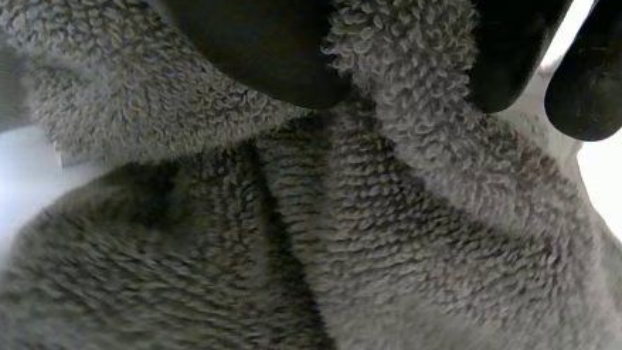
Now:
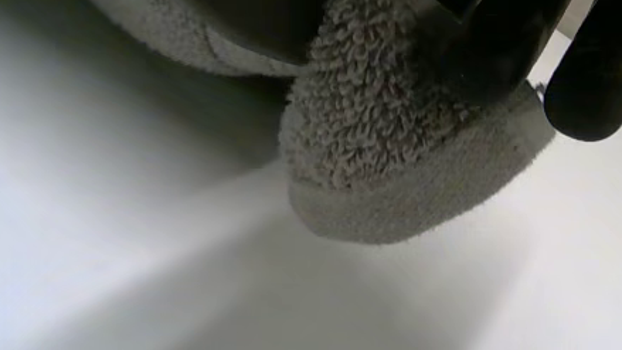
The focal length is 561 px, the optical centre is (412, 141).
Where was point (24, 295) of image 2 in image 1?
out of view
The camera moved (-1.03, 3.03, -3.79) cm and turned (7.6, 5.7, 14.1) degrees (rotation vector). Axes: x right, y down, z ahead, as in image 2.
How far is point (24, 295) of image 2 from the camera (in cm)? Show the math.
Match in image 1: out of view, so can't triangulate
Depth by eye ≈ 14.8 cm
